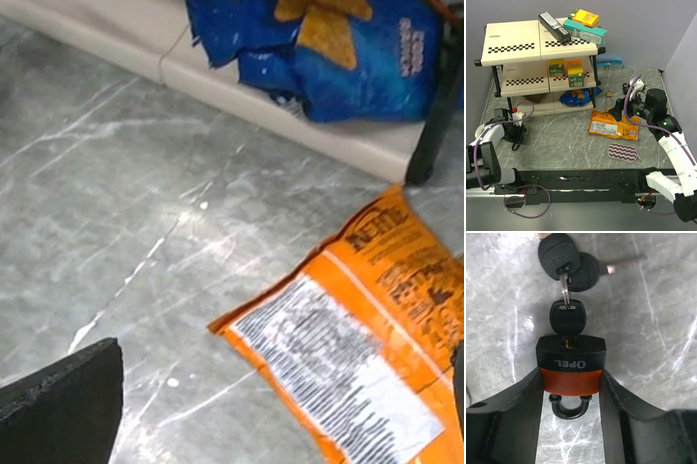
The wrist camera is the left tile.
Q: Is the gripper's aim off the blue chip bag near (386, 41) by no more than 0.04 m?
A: No.
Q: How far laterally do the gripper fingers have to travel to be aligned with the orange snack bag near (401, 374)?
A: Just about 6.4 cm to the right.
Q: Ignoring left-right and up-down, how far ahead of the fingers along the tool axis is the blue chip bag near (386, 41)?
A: Something like 28.2 cm.
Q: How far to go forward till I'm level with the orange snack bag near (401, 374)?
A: Roughly 10.8 cm.
